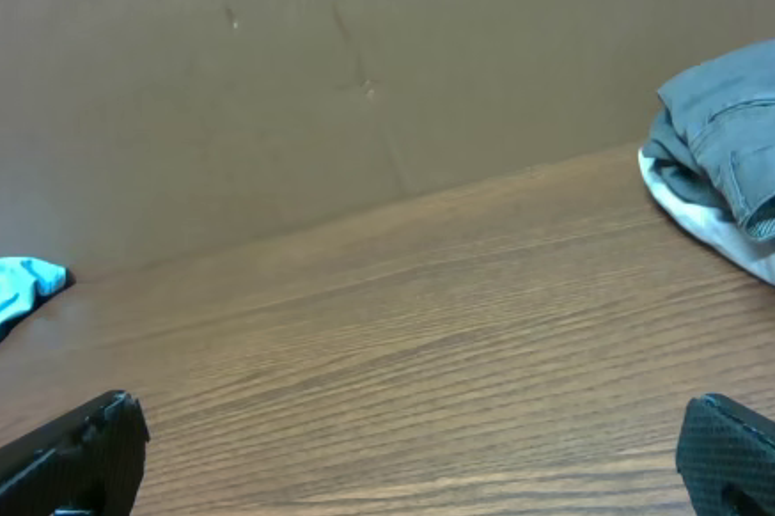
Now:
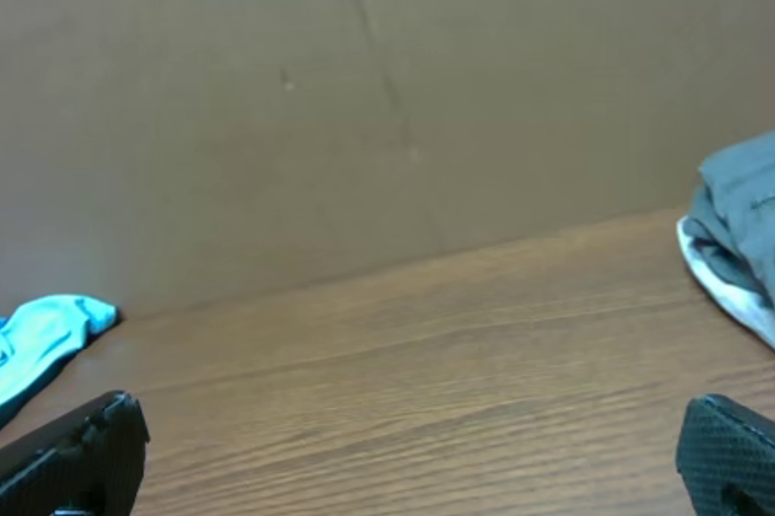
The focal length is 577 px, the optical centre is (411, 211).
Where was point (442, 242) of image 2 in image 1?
[402, 185]
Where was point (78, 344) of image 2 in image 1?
[27, 306]
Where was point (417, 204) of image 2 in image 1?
[375, 146]
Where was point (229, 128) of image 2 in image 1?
[174, 69]
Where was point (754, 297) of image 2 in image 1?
[714, 212]
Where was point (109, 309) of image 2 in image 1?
[58, 270]
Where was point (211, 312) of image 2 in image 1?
[166, 268]
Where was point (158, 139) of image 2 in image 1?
[99, 83]
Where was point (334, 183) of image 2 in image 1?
[287, 126]
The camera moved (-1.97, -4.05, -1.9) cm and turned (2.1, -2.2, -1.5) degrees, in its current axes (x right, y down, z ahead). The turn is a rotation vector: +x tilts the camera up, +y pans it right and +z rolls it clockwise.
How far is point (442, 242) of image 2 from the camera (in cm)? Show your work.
In image 1: (402, 185)
Lens distortion: small
With the camera's turn undone = (402, 185) rotated by (-2.1, 2.2, 1.5) degrees = (425, 206)
Disparity in y = 206 - 242 = -36 px
Pixels from centre = 206 - 211 = -5 px
Depth = (focal length * move down - pixels from centre * move ahead) / disparity = (577 * (-4.05) - (-5) * (-1.9)) / (-36) = (-2336.85 - 9.5) / (-36) = -2346.35 / (-36) = 65.2 cm
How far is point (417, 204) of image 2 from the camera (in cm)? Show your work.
In image 1: (375, 146)
Lens distortion: small
With the camera's turn undone = (375, 146) rotated by (-2.1, 2.2, 1.5) degrees = (399, 167)
Disparity in y = 167 - 204 = -37 px
Pixels from centre = 167 - 211 = -44 px
Depth = (focal length * move down - pixels from centre * move ahead) / disparity = (577 * (-4.05) - (-44) * (-1.9)) / (-37) = (-2336.85 - 83.6) / (-37) = -2420.45 / (-37) = 65.4 cm
